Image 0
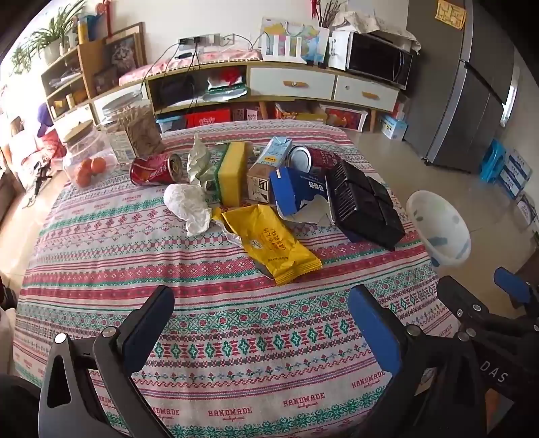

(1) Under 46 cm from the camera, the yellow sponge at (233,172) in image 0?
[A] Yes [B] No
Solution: [A]
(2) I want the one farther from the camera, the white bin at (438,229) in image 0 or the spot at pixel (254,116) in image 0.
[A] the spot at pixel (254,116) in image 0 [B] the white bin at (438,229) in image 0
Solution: [A]
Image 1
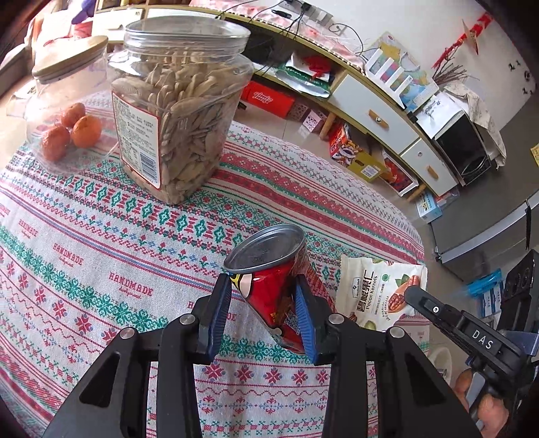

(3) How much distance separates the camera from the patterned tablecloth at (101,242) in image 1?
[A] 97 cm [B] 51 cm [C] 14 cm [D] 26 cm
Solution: [C]
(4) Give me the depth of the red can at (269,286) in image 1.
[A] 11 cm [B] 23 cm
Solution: [A]
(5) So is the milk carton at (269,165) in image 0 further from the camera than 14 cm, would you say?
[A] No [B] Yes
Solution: [B]
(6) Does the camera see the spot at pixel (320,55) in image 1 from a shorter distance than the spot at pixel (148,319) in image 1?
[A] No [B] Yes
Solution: [A]
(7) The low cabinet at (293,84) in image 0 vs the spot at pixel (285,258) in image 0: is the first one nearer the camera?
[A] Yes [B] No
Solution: [B]
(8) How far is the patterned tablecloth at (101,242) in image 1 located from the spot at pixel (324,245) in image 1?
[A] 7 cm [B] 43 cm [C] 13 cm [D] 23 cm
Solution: [D]
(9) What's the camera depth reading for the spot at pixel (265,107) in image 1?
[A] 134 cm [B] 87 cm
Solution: [B]
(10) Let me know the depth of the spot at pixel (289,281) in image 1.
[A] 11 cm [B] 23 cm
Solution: [A]
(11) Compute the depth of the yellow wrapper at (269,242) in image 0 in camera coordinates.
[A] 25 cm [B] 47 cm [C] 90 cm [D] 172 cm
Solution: [A]
